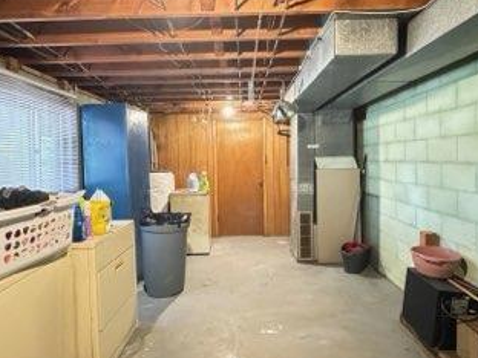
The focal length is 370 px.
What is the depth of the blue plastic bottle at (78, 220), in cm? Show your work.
Endpoints: (77, 203), (78, 242)
Real size: about 22.5 cm
Size in the image = sqrt((78 - 77)^2 + (242 - 203)^2) = 39 px
Distance from the camera = focal length * real size / size in the image = 370 * 22.5 / 39 = 213.5 cm
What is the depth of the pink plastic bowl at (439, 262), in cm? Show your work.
Endpoints: (411, 258), (462, 260)
Real size: about 36.9 cm
Size in the image = sqrt((462 - 411)^2 + (260 - 258)^2) = 51 px
Distance from the camera = focal length * real size / size in the image = 370 * 36.9 / 51 = 267.7 cm
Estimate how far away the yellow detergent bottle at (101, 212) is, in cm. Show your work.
Endpoints: (98, 188), (102, 234)
Real size: about 30.3 cm
Size in the image = sqrt((102 - 98)^2 + (234 - 188)^2) = 46 px
Distance from the camera = focal length * real size / size in the image = 370 * 30.3 / 46 = 243.7 cm
